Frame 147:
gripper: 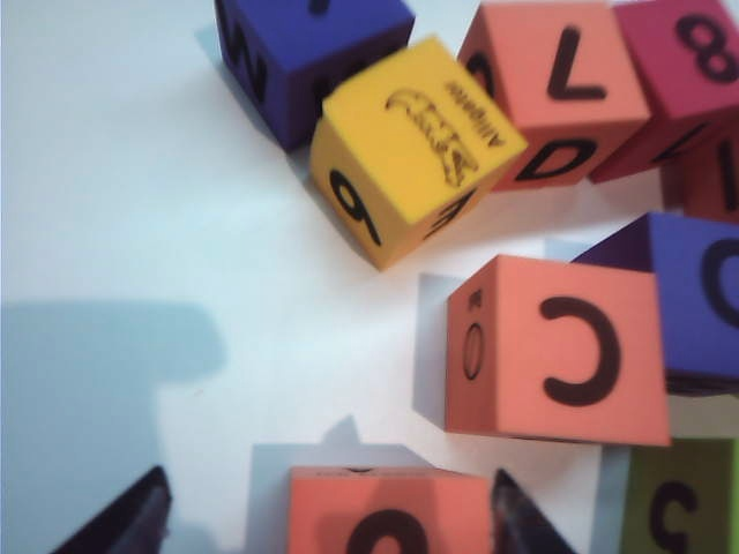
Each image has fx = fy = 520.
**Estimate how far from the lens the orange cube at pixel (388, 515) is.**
Approx. 12.6 centimeters

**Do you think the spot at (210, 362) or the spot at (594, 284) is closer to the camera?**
The spot at (594, 284)

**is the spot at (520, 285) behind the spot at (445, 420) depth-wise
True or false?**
False

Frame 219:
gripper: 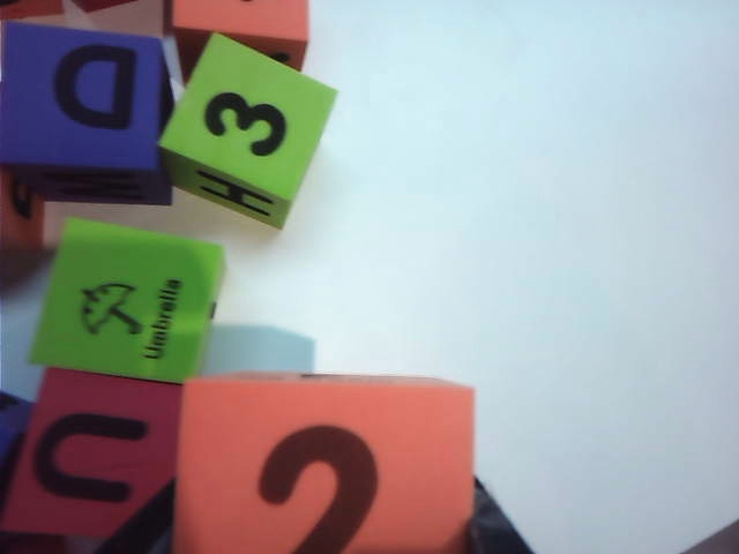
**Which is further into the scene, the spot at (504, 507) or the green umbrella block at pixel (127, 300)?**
The spot at (504, 507)

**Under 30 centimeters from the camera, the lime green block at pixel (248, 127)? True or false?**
True

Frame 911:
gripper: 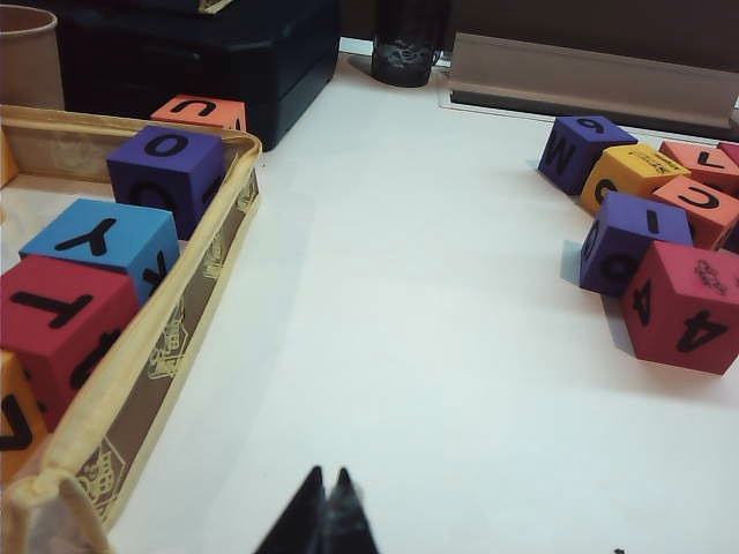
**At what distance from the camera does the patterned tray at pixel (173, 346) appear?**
Approx. 24.8 centimeters

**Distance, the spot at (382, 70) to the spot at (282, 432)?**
Approx. 50.9 centimeters

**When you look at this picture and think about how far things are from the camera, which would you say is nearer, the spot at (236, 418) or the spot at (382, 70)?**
The spot at (236, 418)

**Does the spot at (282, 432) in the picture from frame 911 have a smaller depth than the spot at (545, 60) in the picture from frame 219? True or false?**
True

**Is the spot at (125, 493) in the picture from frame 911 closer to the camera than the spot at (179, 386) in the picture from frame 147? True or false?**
False

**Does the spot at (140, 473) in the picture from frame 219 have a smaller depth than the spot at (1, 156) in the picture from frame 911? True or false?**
True

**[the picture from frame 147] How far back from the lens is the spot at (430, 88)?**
Approx. 16.7 centimeters

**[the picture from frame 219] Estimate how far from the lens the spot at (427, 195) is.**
Approx. 26.4 centimeters

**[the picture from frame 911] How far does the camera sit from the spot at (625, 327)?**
Approx. 32.3 centimeters

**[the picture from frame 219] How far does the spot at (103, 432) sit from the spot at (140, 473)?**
Approx. 1.8 centimeters

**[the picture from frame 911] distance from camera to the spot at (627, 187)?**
Approx. 39.6 centimeters

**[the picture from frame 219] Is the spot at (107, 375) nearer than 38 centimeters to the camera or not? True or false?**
True

